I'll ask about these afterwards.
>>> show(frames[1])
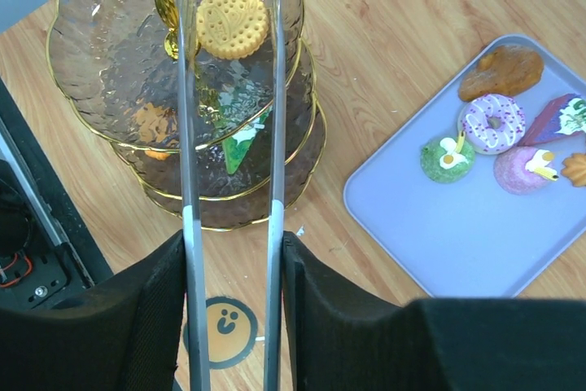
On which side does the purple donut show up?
right

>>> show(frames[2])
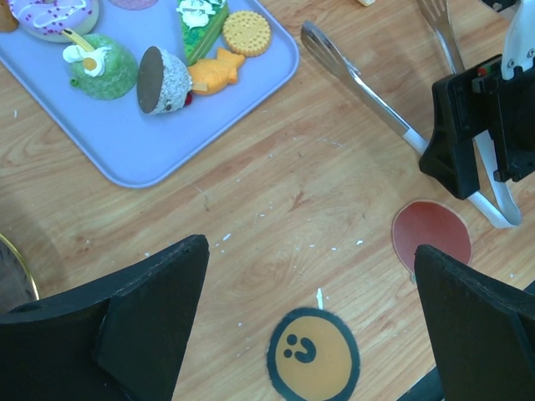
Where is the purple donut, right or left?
left

